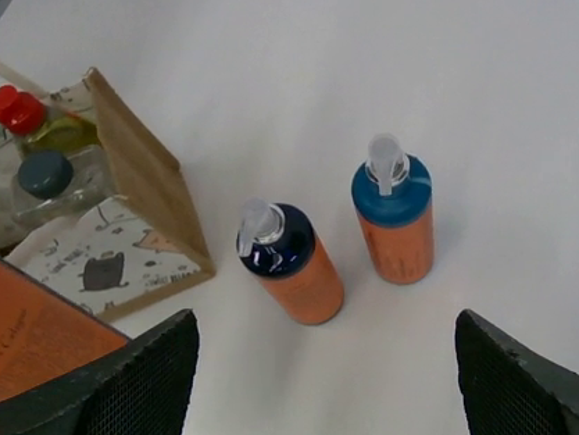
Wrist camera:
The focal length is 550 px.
**Guess how far the spot at pixel (210, 355) is from the lens.**
Approximately 49.4 centimeters.

**camera to the spot at pixel (325, 374) distance pls**
Approximately 45.9 centimeters.

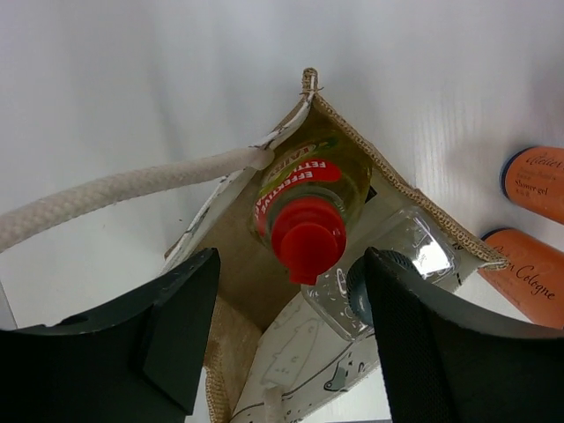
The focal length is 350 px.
**Guess how far the spot at pixel (385, 236) is from the lens.**
Approximately 16.5 centimeters.

**camera to the spot at pixel (233, 144) distance pls**
Approximately 32.0 centimeters.

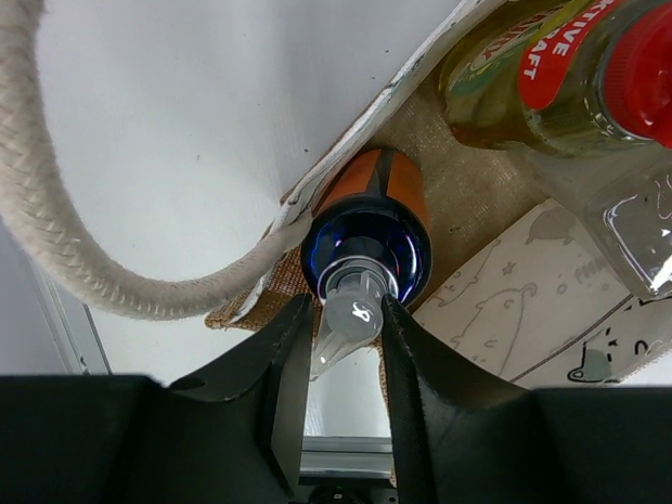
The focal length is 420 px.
**Guess how far the spot at pixel (463, 120) is from the lens.**
Approximately 17.2 centimeters.

**camera to the spot at pixel (330, 310) distance pls**
Approximately 13.6 centimeters.

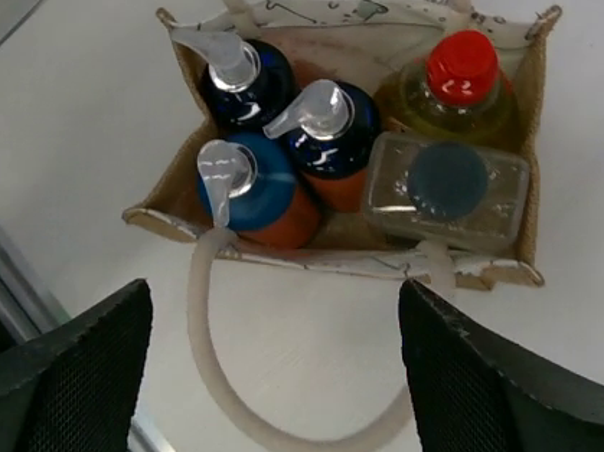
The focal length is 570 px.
**Guess how far the spot at pixel (526, 235) is from the lens.**
Approximately 26.5 centimeters.

**camera to the spot at pixel (261, 241) distance pls**
Approximately 33.1 centimeters.

